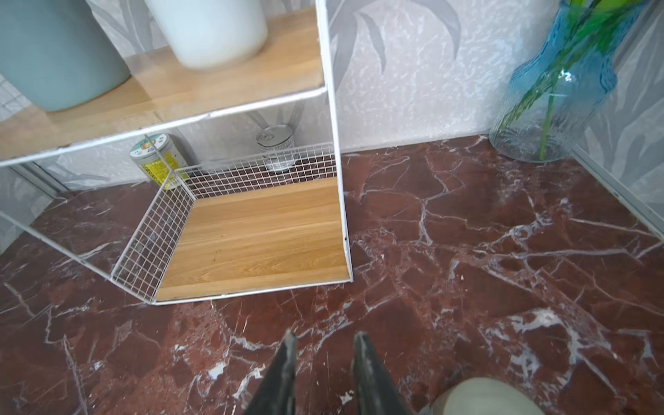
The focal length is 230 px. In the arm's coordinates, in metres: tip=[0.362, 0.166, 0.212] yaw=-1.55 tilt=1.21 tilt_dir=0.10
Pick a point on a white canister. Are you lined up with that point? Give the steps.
White canister: at (215, 32)
Where the gripper would land if lowered vertically: (364, 400)
Error right in the image ~ -0.064 m
Error up in the image ~ 0.165 m
Image right, in the arm's axes = (cos(yaw), sin(yaw)) = (cos(-1.55), sin(-1.55)) = (0.021, -1.000)
Image up, in the arm's axes = (-sin(yaw), cos(yaw)) = (1.000, 0.021)
Move = error right * image right + error up * image up = -0.064 * (0.021, -1.000) + 0.165 * (1.000, 0.021) = (0.164, 0.067) m
Goal = tip + move = (0.362, 0.166) + (0.164, 0.067) = (0.526, 0.233) m
Length of the move = sqrt(0.164**2 + 0.067**2) = 0.177 m
Lined up (within 0.02 m)? 0.177 >= 0.02, so no
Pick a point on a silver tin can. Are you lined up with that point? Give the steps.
Silver tin can: at (275, 137)
Where the gripper would land if lowered vertically: (364, 400)
Error right in the image ~ -0.133 m
Error up in the image ~ 0.390 m
Image right, in the arm's axes = (cos(yaw), sin(yaw)) = (cos(-1.55), sin(-1.55)) = (0.021, -1.000)
Image up, in the arm's axes = (-sin(yaw), cos(yaw)) = (1.000, 0.021)
Move = error right * image right + error up * image up = -0.133 * (0.021, -1.000) + 0.390 * (1.000, 0.021) = (0.387, 0.141) m
Goal = tip + move = (0.362, 0.166) + (0.387, 0.141) = (0.749, 0.307) m
Length of the move = sqrt(0.387**2 + 0.141**2) = 0.412 m
Lined up (within 0.02 m)? 0.412 >= 0.02, so no
